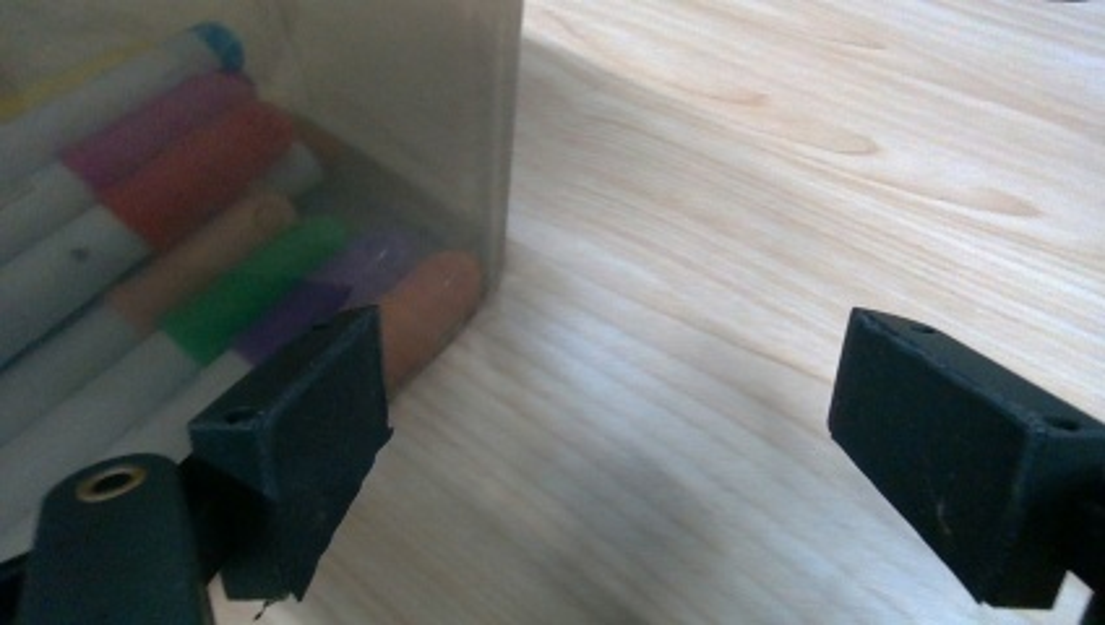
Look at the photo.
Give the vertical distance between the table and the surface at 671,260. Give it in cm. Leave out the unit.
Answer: 0.0
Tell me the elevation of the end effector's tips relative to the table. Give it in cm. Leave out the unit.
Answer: 3.1
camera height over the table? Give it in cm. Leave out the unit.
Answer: 12.8
